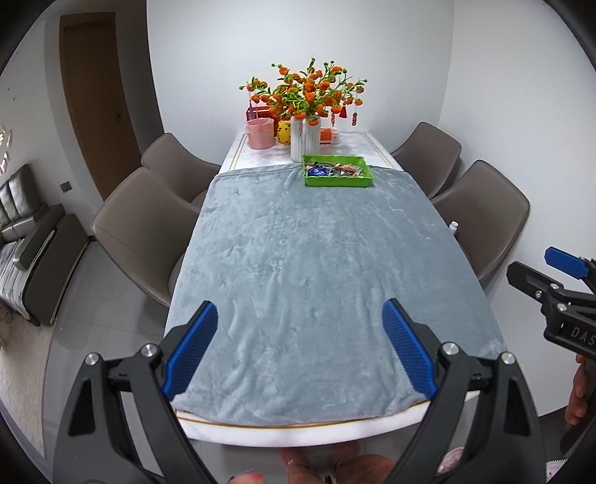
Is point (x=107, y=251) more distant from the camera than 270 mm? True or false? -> true
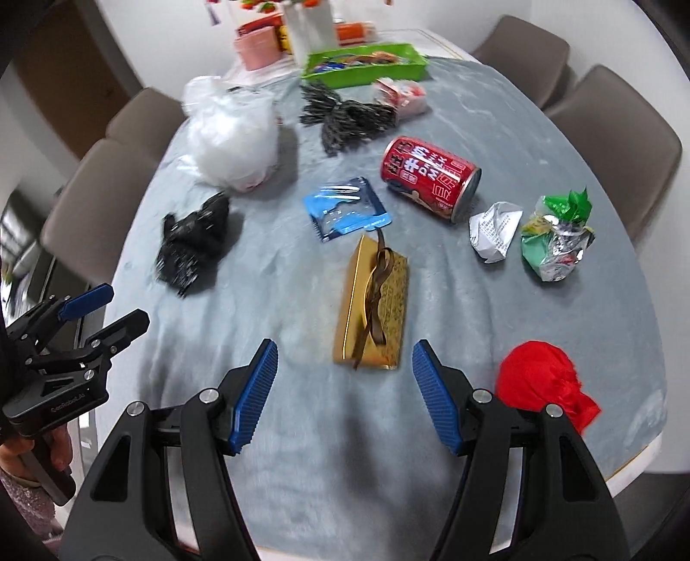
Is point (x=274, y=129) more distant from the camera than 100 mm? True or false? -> true
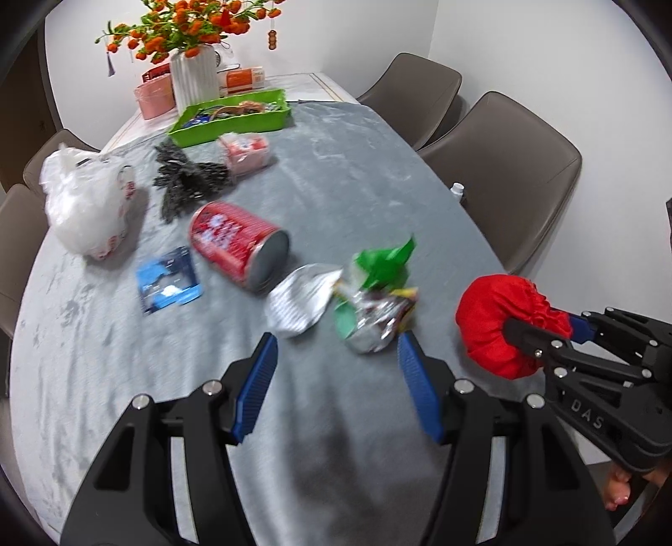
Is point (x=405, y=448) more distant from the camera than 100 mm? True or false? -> true
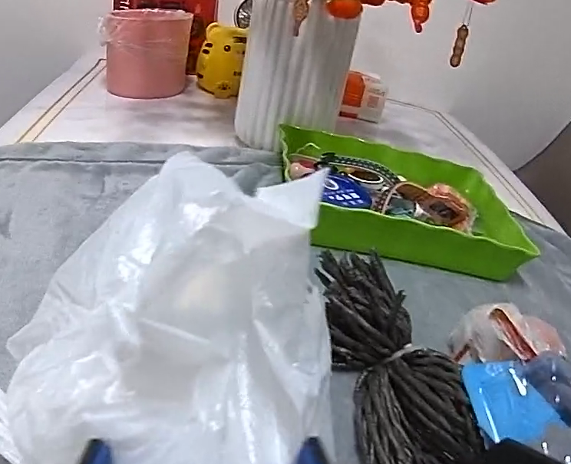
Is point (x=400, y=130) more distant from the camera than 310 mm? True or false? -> true
